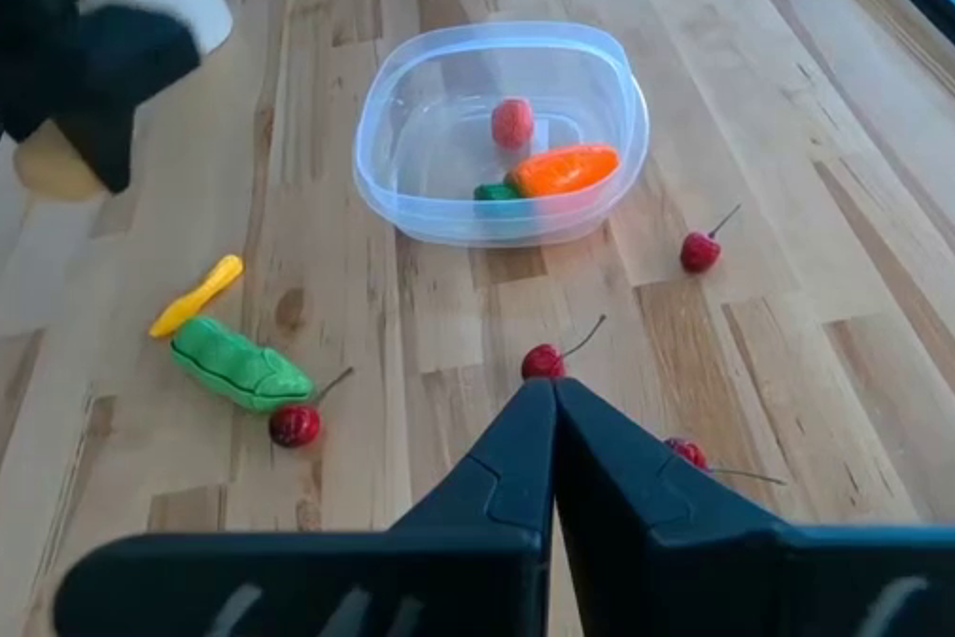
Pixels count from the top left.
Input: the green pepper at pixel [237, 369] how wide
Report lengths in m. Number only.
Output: 0.030
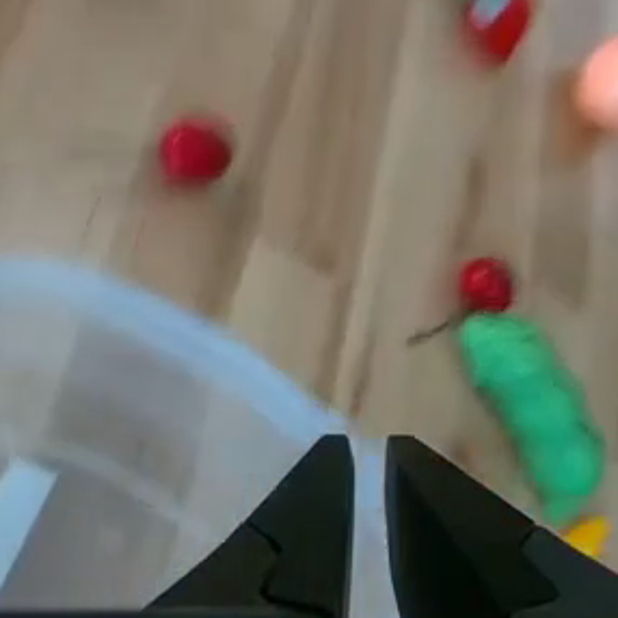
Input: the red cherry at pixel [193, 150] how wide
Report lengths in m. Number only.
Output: 0.021
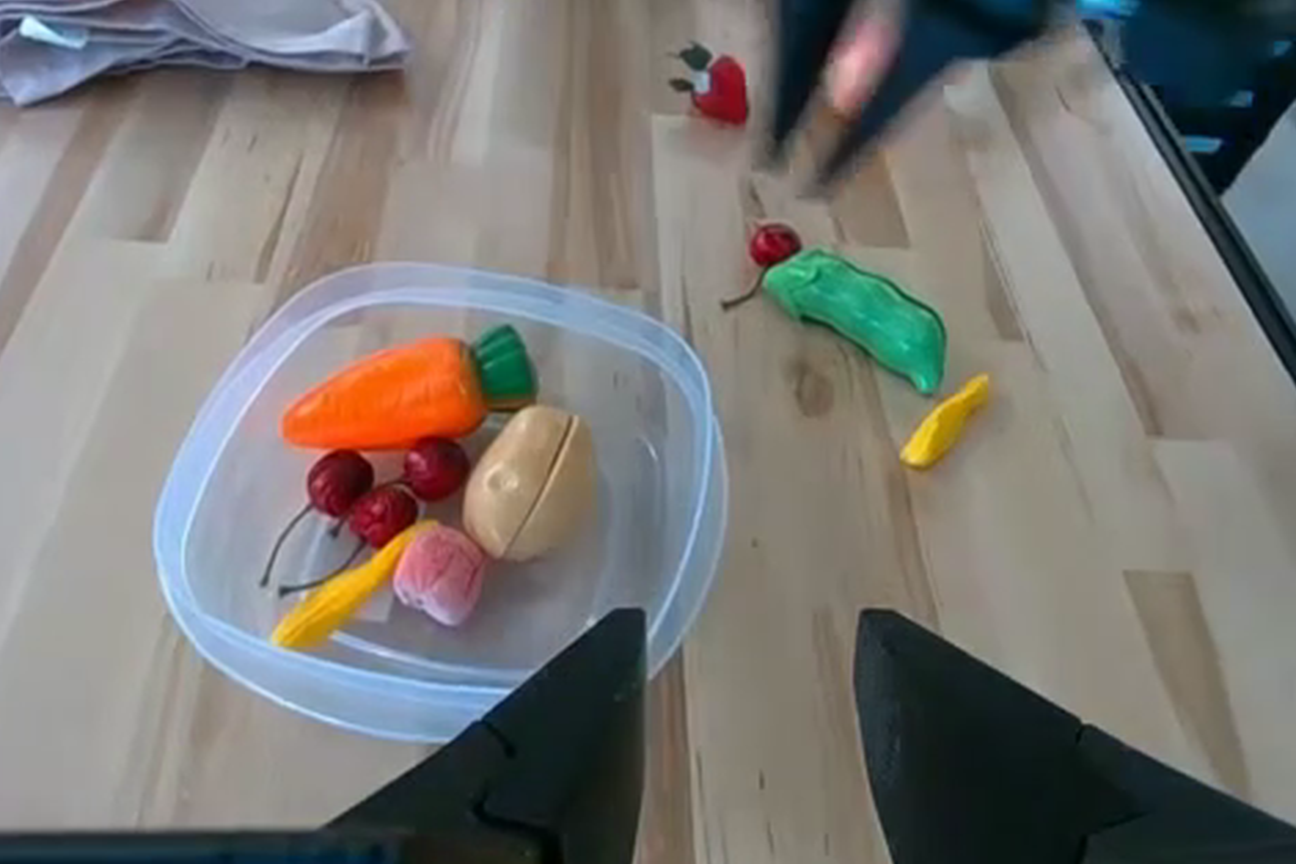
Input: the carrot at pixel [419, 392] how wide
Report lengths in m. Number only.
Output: 0.035
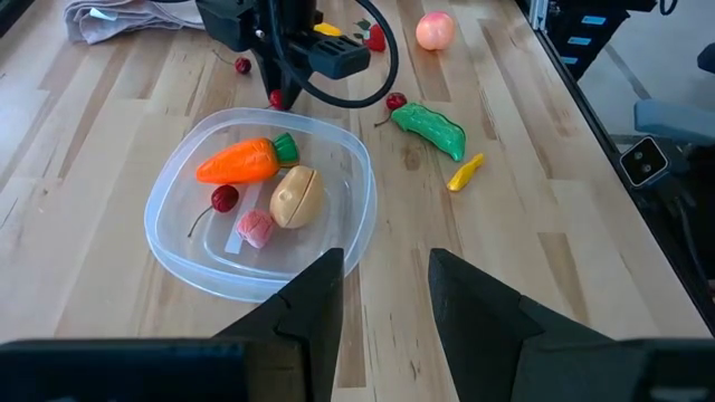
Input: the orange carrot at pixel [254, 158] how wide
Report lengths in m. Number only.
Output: 0.036
